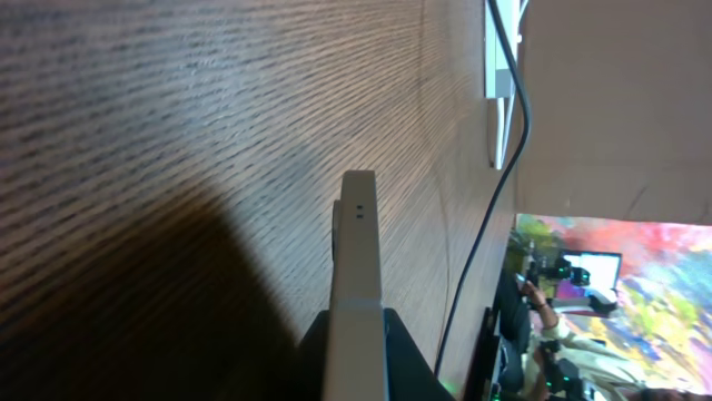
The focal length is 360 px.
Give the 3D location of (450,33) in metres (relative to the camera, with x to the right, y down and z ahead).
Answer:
(0.061, -0.110, 0.236)

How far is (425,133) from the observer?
21.1cm

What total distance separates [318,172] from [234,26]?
0.050 metres

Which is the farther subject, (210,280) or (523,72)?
(523,72)

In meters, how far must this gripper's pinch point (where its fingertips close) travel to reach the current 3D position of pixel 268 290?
0.027

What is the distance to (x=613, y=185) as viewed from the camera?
0.742 m

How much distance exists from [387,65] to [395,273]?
10.3 cm

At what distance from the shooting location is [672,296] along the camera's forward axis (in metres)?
2.054

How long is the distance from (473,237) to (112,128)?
366 mm

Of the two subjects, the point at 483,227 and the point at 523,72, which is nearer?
the point at 483,227

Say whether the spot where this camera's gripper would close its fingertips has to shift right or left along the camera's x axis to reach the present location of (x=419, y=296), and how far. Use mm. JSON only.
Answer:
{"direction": "right", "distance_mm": 42}

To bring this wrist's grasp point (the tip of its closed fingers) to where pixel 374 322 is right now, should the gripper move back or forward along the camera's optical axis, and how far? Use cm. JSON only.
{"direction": "back", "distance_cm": 2.8}

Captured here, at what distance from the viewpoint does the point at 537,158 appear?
2.569 ft

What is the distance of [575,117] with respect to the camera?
2.328 feet

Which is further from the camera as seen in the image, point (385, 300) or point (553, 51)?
point (553, 51)

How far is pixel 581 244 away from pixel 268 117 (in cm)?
253.8

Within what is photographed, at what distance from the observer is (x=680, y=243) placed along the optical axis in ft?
6.328

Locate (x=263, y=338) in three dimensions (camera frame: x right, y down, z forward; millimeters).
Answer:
(-27, 39, 102)

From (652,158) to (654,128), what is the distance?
61mm

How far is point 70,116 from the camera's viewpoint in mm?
57

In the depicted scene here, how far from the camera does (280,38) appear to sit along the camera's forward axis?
9.7cm

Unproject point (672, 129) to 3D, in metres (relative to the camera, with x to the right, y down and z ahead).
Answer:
(0.574, -0.130, 0.649)

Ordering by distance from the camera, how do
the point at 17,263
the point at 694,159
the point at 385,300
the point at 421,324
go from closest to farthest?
the point at 17,263 → the point at 385,300 → the point at 421,324 → the point at 694,159

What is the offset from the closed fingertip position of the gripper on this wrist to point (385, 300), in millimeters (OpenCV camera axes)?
(15, 16, 86)

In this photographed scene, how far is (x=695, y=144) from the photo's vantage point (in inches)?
25.40

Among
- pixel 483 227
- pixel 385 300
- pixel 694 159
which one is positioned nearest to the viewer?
pixel 385 300

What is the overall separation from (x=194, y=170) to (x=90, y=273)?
0.089ft
